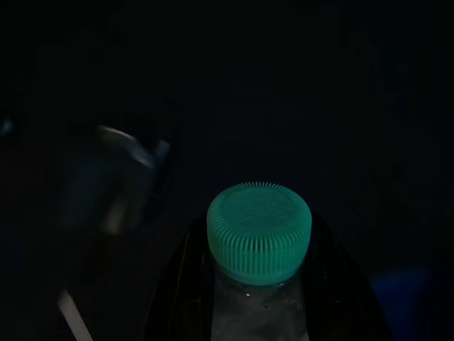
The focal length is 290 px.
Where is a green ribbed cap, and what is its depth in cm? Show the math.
Location: (259, 222)
Endpoints: (259, 182), (259, 285)
Size in the image = 285 - 182 = 103 px
True size ~ 2.8 cm
Depth = focal length * true size / size in the image = 290 * 2.8 / 103 = 7.9 cm
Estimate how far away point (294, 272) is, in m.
0.08
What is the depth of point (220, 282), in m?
0.08
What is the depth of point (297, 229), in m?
0.07
